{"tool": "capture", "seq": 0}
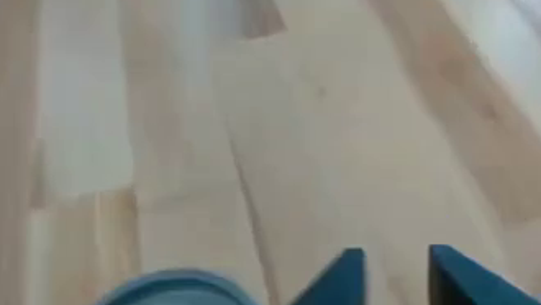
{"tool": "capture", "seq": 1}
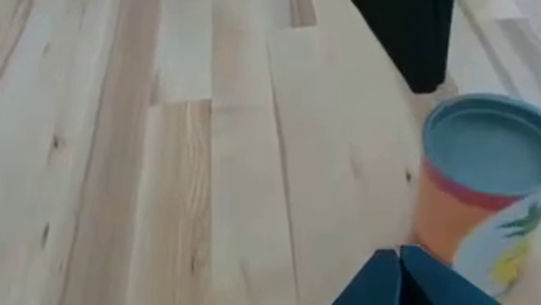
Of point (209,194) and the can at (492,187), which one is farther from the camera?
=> point (209,194)
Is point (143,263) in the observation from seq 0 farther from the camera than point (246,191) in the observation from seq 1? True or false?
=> False
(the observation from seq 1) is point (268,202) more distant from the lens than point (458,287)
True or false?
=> True
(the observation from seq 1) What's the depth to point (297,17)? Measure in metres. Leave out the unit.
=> 0.463
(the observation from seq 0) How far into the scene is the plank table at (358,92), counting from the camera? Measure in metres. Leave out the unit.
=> 0.260
